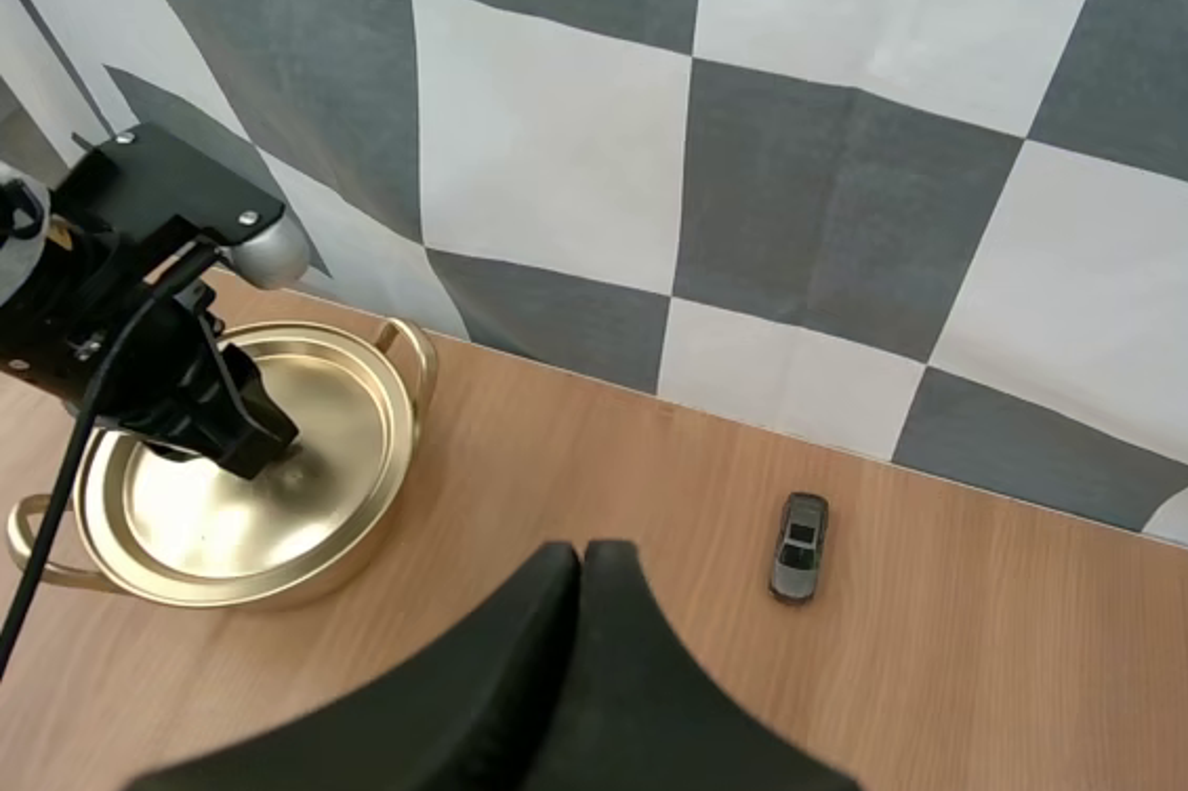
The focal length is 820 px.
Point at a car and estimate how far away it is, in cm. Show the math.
Position in the image: (795, 564)
Edges: (789, 603), (809, 495)
Size in pixels = √((809 - 789)² + (603 - 495)²) = 110 px
Physical size ≈ 6.3 cm
Depth = focal length × physical size / size in pixels = 820 × 6.3 / 110 = 47.0 cm
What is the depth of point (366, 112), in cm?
46.5
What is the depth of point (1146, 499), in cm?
47.4
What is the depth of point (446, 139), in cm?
46.1
